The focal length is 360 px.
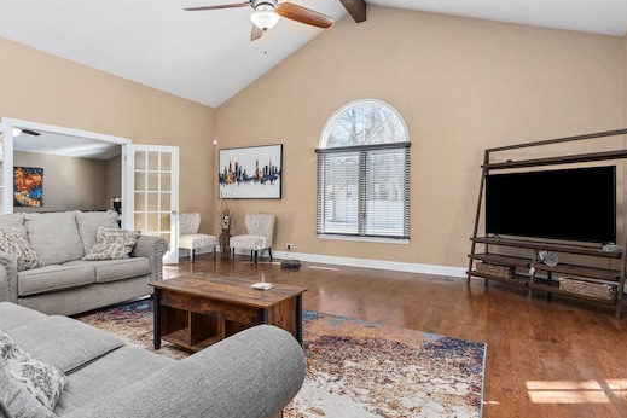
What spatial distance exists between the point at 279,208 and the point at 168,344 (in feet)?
13.3

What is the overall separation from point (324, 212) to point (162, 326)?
3.89 meters

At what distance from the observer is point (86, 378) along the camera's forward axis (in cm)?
124

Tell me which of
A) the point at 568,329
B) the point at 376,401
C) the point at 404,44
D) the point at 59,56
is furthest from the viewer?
the point at 404,44

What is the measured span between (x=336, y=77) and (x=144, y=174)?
3.50 m

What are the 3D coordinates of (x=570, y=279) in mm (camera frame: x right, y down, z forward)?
(2534, 696, 3834)

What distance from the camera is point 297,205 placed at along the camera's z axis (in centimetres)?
632

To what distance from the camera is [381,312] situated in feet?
11.6

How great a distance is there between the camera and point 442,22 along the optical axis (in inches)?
206

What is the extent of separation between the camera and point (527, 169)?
474 cm

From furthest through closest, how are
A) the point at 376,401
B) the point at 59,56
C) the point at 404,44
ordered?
the point at 404,44 → the point at 59,56 → the point at 376,401

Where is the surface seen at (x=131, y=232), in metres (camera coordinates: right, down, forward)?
(-1.92, 0.25, 3.70)

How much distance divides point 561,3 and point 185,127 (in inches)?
218

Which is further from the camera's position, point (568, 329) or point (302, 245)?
point (302, 245)

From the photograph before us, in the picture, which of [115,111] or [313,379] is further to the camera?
[115,111]

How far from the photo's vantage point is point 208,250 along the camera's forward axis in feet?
22.3

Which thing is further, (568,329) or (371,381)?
(568,329)

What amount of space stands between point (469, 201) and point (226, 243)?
397 centimetres

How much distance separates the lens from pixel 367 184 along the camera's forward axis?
5.85 metres

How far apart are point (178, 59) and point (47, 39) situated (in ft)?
5.49

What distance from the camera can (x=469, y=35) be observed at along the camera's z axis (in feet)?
16.7

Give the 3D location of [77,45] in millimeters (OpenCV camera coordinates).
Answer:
(-3004, -2084, 4389)

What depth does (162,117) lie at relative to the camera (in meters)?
6.00
